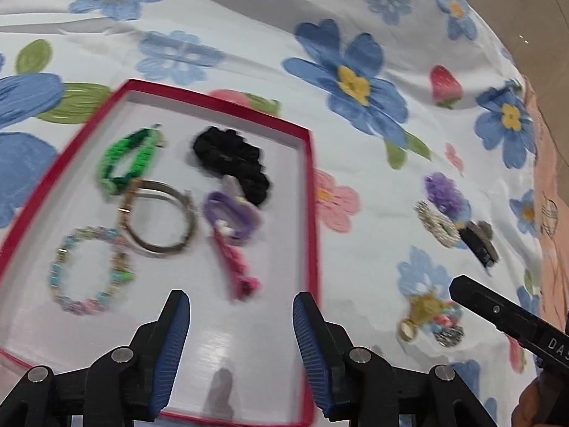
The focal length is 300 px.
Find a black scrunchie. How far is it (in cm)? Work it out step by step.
Position in the image: (221, 152)
Edges: (200, 134), (269, 186)
Size in the image = √((269 - 200)² + (186 - 134)²) = 86 px
Physical size ≈ 8.2 cm
Depth = focal length · physical size / size in the image = 300 · 8.2 / 86 = 28.6 cm
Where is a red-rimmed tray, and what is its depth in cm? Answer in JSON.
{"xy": [239, 375], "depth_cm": 17.5}
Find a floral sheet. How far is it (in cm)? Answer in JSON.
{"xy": [296, 19], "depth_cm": 41.0}
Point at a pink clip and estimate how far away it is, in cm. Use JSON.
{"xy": [242, 284], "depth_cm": 20.0}
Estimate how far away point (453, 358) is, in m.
0.238
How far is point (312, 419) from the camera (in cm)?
14.4
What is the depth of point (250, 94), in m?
0.344
